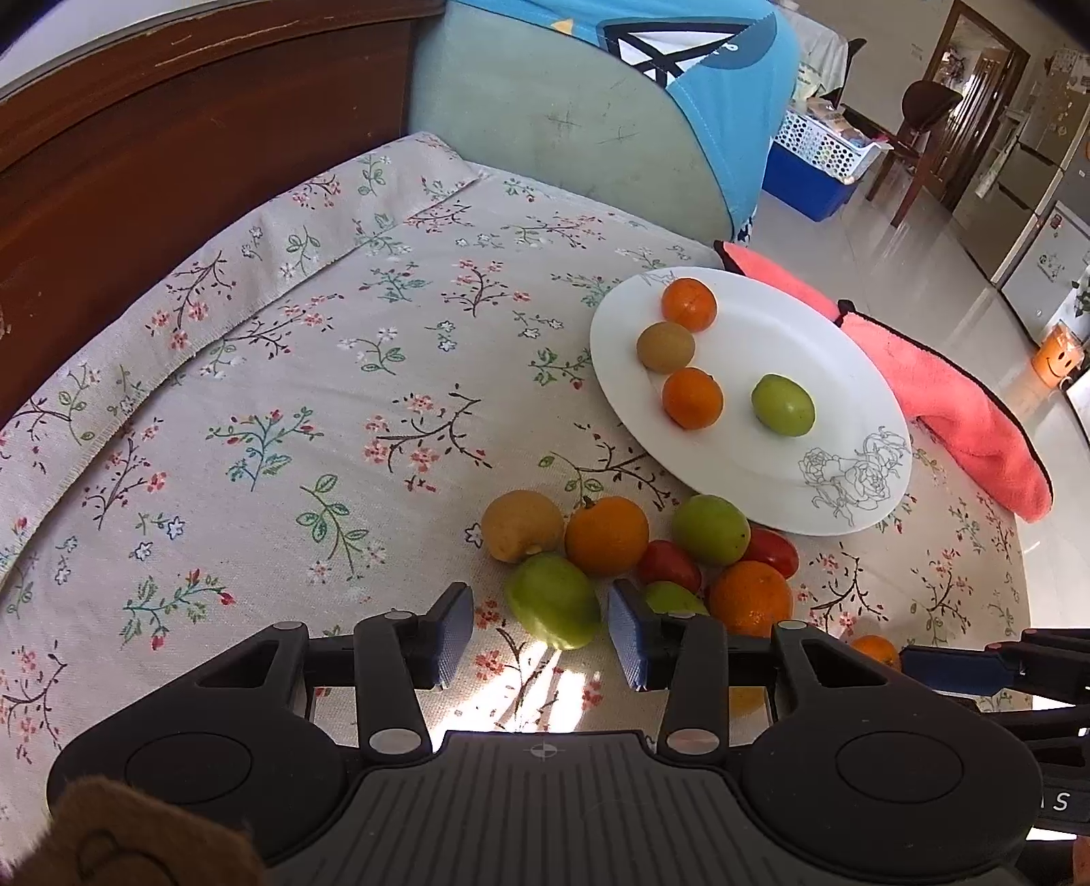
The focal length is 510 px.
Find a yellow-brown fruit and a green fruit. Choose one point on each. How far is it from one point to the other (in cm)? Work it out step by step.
Yellow-brown fruit: pixel (522, 525), depth ~ 17.8 cm
Green fruit: pixel (554, 608), depth ~ 16.3 cm
Gap across the image ~ 2.8 cm
Depth gap = 17.8 - 16.3 = 1.5 cm
Straight-line distance = sqrt(gap across the image**2 + depth gap**2) = sqrt(2.8**2 + 1.5**2) = 3.2 cm
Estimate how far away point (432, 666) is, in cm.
9.7
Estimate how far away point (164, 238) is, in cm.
19.6
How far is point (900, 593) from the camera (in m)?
0.215
